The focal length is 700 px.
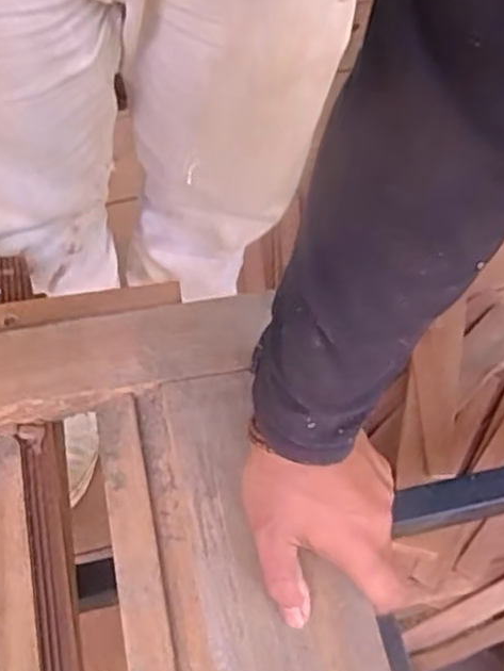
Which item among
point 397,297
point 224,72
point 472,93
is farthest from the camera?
point 224,72

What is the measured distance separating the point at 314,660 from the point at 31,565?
187 millimetres

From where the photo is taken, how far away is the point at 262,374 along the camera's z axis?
1.334 feet

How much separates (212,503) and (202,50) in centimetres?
33.4

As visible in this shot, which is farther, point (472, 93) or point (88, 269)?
point (88, 269)

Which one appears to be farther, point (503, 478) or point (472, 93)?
point (503, 478)

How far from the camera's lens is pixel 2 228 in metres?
0.610

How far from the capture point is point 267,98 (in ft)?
1.868

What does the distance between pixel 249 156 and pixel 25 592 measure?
39.3 cm

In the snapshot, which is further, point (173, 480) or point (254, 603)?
point (173, 480)

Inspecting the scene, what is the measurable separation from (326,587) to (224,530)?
0.069 meters

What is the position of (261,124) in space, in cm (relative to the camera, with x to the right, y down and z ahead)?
(0.4, -16.4, 58.5)

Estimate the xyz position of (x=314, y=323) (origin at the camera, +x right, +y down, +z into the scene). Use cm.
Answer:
(2.9, -0.4, 34.8)

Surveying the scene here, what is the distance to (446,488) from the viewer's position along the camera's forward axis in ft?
1.874

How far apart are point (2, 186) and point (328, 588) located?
40.5 centimetres

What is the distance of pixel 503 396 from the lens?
1.026 m

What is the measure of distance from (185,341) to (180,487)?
0.107 m

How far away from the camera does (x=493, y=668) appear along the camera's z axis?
96.2cm

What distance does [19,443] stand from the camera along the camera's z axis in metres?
0.472

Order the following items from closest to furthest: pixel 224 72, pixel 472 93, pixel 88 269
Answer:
pixel 472 93 → pixel 224 72 → pixel 88 269

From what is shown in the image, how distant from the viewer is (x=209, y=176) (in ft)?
2.101

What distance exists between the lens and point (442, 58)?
0.872 ft

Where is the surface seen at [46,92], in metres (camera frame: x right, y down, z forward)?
(-0.154, -0.177, 0.531)
